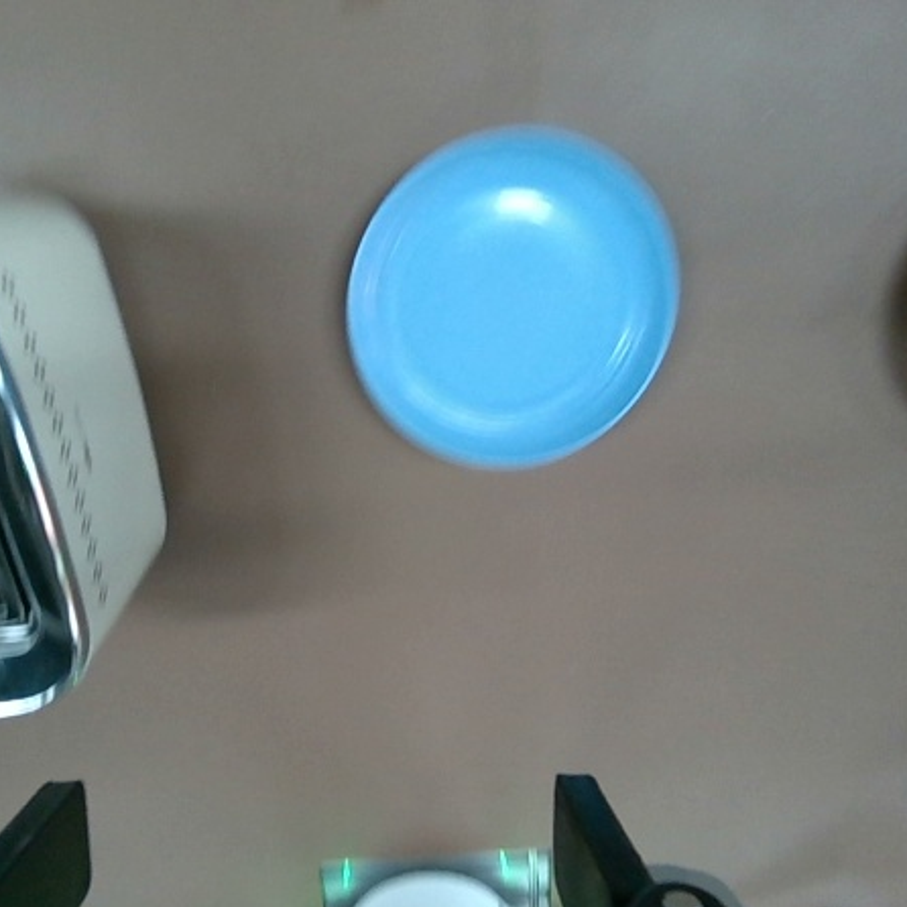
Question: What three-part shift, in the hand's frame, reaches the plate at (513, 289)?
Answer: Right 9.5 centimeters; up 16.1 centimeters; forward 34.0 centimeters

